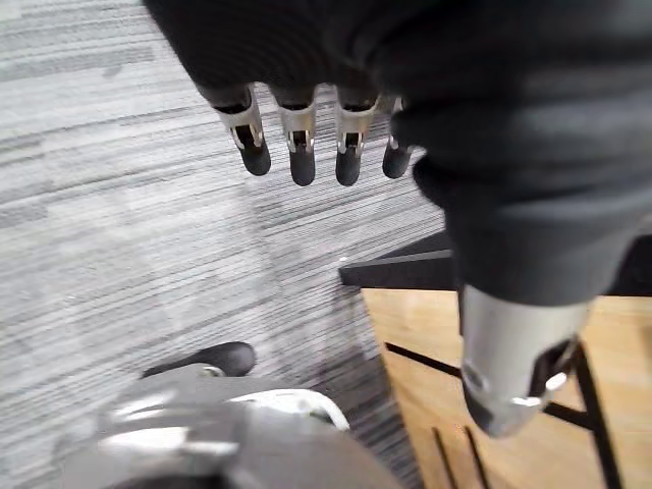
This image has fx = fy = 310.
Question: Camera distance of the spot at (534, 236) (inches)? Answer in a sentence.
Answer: The spot at (534, 236) appears at a camera distance of 2.4 inches.

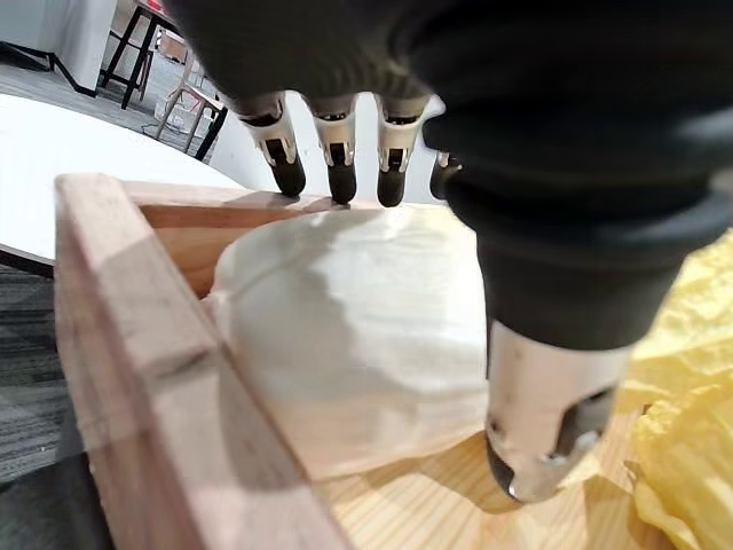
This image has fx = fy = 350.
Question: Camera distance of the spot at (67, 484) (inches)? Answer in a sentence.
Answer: The spot at (67, 484) appears at a camera distance of 4.0 inches.

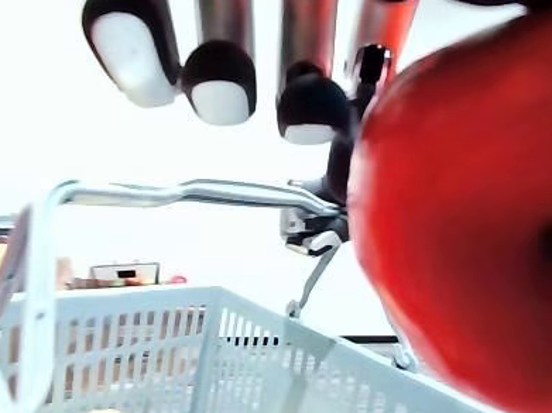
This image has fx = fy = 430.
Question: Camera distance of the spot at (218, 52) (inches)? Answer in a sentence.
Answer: The spot at (218, 52) appears at a camera distance of 4.5 inches.

